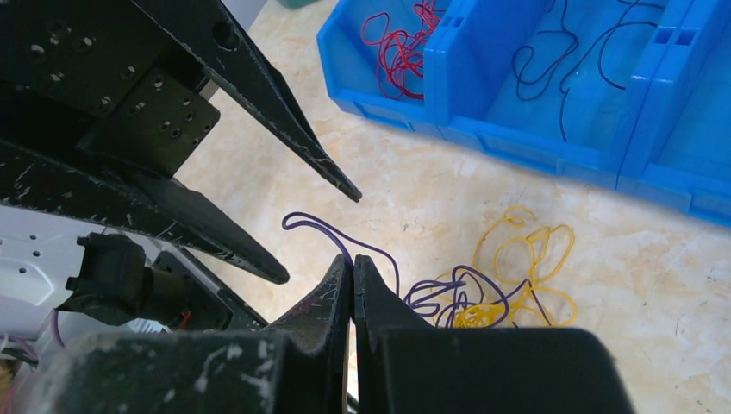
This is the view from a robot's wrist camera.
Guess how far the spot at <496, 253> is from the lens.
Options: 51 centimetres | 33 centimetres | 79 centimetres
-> 33 centimetres
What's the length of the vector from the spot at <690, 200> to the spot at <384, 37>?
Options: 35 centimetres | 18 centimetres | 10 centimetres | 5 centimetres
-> 35 centimetres
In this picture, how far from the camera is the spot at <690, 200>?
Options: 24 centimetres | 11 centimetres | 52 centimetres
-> 24 centimetres
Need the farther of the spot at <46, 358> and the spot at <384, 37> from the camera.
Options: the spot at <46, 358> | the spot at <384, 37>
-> the spot at <46, 358>
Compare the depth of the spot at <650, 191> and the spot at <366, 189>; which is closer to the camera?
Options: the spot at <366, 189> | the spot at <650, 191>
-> the spot at <650, 191>
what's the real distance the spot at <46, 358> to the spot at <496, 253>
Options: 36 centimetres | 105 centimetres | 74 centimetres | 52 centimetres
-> 74 centimetres
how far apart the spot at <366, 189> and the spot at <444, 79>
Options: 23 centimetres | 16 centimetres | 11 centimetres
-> 16 centimetres
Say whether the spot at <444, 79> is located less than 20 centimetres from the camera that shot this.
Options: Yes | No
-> No
